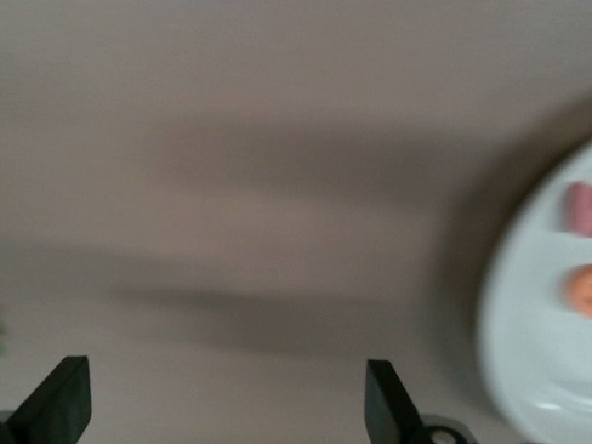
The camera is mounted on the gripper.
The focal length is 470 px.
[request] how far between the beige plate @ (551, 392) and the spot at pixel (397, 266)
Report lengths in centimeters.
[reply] 11.1 cm
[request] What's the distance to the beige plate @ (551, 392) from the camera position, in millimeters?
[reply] 258 mm
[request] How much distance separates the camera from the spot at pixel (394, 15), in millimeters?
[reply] 188 mm
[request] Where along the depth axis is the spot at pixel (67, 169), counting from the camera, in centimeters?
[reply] 20.0 cm
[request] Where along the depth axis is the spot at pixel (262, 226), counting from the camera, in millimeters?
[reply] 219 mm
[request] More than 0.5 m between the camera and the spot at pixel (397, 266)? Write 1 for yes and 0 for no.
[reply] 0
